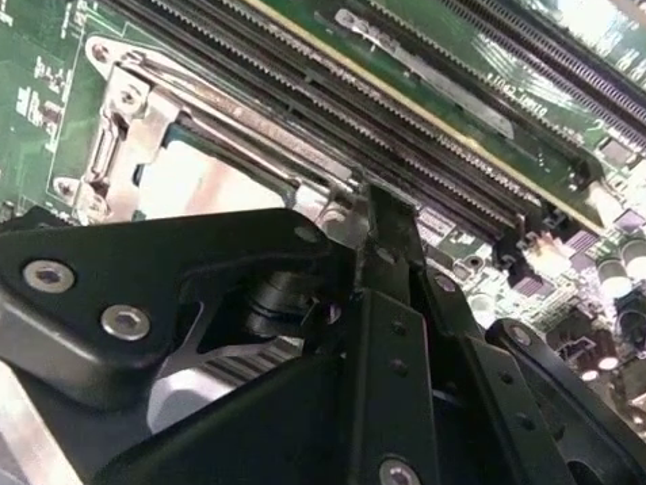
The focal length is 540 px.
Work out how far point x=503, y=359 is from point x=125, y=229. (Unit: inches) No need to be exact.
3 inches.

What's the range from the camera to point x=12, y=283, in inches? No need to be exact.
3 inches.

So how far is point x=12, y=283 from point x=157, y=71, in inches? No need to be exact.
4 inches.

Can you tell me whether point x=210, y=146 or point x=503, y=359 is closer to the camera?
Point x=503, y=359.

What is the distance between the camera and point x=482, y=167, in inches? No need to be exact.
6 inches.

I'm checking: point x=157, y=71 further than 3 inches from the camera?
Yes.

